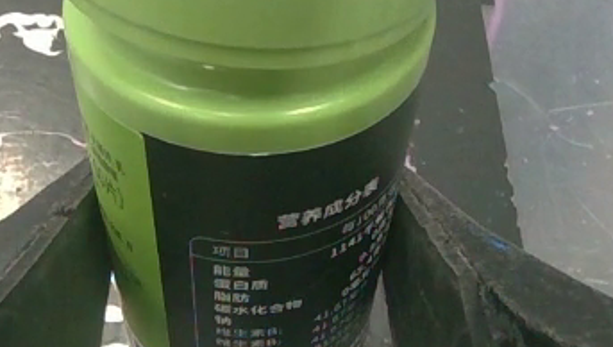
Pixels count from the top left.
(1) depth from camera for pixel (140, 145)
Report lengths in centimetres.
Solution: About 9.2 centimetres.
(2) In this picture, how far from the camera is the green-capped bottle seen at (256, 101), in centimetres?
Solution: 8.5 centimetres from the camera.
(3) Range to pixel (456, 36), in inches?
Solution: 16.5 inches or so.
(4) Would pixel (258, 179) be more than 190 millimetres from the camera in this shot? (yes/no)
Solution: no
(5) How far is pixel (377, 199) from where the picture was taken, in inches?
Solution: 4.3 inches from the camera.
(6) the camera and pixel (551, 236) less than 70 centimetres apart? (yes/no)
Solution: yes
